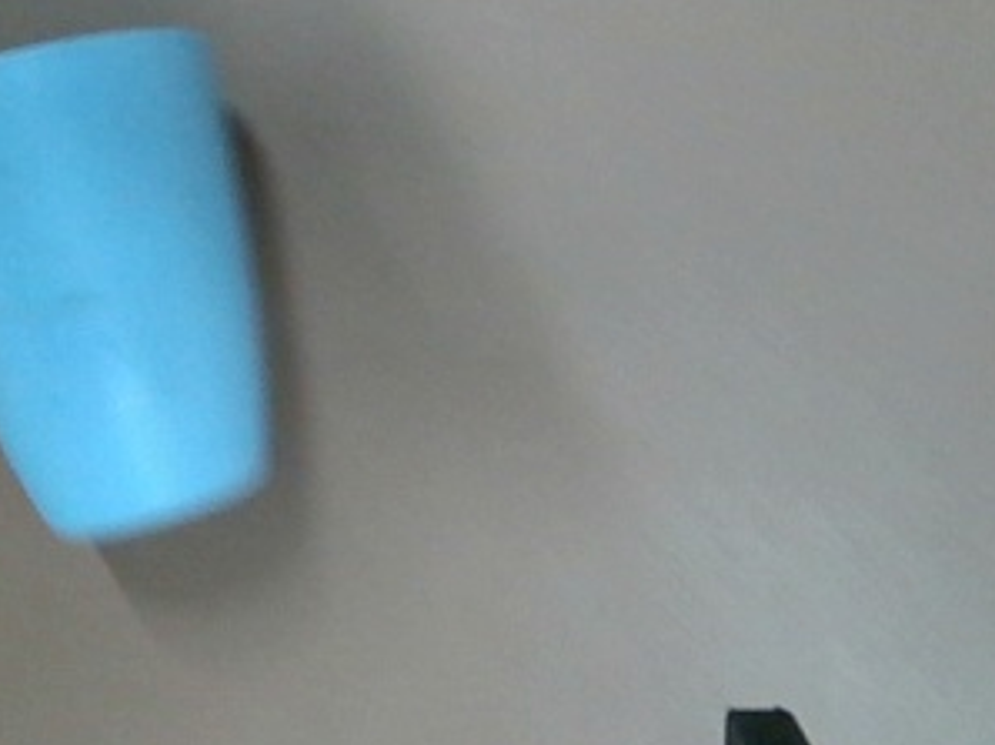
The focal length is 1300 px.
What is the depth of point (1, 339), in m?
0.273
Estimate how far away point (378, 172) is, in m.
0.327
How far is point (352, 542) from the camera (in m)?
0.326
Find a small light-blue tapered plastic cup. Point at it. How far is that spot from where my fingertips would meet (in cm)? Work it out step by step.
Where the fingertips would meet: at (347, 733), depth ≈ 16.4 cm
Small light-blue tapered plastic cup: at (65, 172), depth ≈ 26.5 cm
Forward = object depth - fingertip depth = 26.5 - 16.4 = 10.1 cm
Right of the fingertips ≈ -6.4 cm
Down from the fingertips ≈ -7.8 cm
Straight-line distance = sqrt(forward^2 + right^2 + down^2) = sqrt(10.1^2 + (-6.4)^2 + (-7.8)^2) = 14.3 cm
